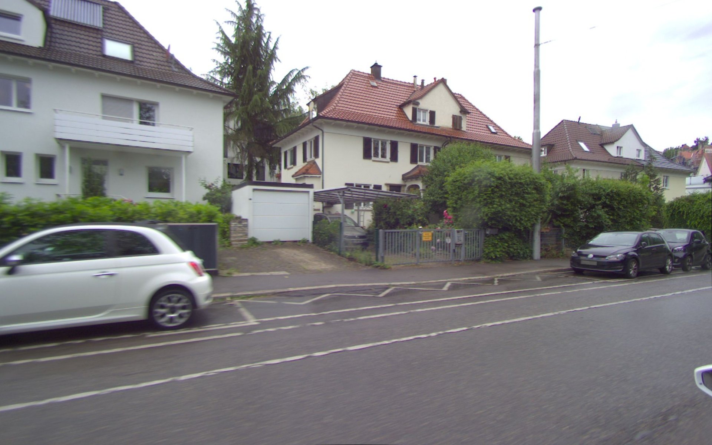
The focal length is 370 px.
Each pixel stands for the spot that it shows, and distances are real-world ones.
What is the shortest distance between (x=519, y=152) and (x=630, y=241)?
19.7 meters

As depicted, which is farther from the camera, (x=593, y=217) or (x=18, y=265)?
(x=593, y=217)

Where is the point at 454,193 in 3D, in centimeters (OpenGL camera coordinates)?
(379, 119, -1437)

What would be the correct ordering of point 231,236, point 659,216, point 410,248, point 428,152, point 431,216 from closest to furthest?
1. point 231,236
2. point 410,248
3. point 431,216
4. point 428,152
5. point 659,216

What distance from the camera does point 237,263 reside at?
35.0 feet

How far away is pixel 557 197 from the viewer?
16.0m

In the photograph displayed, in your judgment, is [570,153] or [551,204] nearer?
[551,204]

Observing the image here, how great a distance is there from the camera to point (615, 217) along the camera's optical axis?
18.1 m

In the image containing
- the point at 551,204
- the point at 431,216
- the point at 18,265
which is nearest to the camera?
the point at 18,265

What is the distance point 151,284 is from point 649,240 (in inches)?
592

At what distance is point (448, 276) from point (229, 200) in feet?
35.3

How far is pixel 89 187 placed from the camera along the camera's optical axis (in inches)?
547

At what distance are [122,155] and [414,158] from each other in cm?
1652

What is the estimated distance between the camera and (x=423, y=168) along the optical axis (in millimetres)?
20991

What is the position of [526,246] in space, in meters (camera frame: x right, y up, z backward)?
(6.89, -0.85, -14.96)

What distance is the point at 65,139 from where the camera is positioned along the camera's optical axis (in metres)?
13.7

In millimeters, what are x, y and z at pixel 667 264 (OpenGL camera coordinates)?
(10936, -1328, -12932)

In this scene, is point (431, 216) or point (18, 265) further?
point (431, 216)

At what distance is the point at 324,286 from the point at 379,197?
8.93 meters

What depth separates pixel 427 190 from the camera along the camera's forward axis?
67.6ft

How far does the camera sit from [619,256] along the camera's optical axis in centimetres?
1131

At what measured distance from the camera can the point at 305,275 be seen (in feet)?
31.6

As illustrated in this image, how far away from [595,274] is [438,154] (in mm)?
10909
